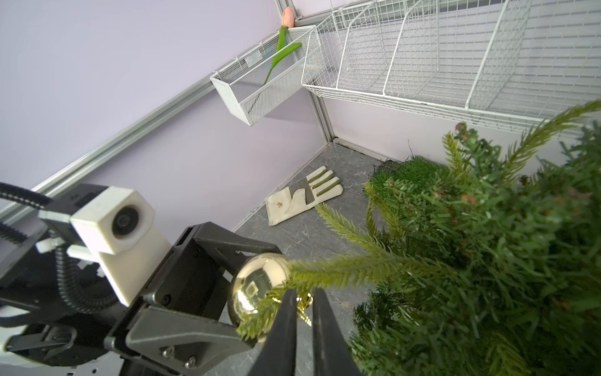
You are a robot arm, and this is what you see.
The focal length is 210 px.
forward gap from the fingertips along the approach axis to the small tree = 29 millimetres
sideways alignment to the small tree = Right 104 millimetres
